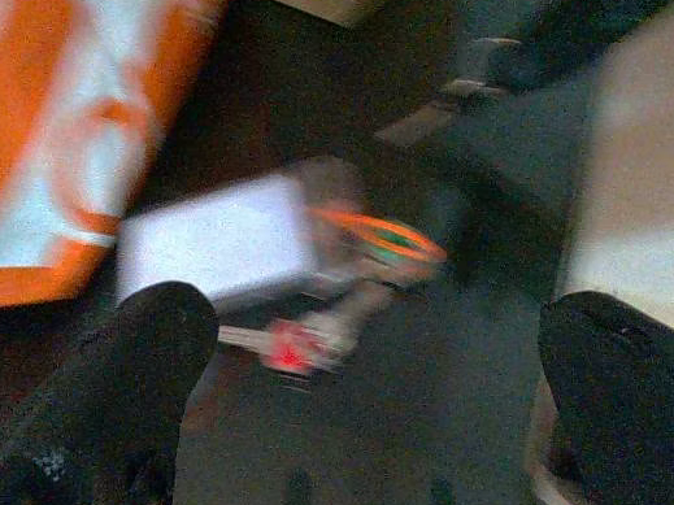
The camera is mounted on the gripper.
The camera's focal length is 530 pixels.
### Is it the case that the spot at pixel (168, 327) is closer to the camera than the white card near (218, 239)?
Yes

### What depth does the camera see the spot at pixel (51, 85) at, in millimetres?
Its depth is about 185 mm.

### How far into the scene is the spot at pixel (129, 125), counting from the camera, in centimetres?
It's 22.8 cm away.

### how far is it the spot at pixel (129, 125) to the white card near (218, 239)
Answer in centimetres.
Straight line: 6.3 cm.

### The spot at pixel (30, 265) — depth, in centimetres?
I'd say 20.3 cm.

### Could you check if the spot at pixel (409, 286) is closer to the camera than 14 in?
Yes

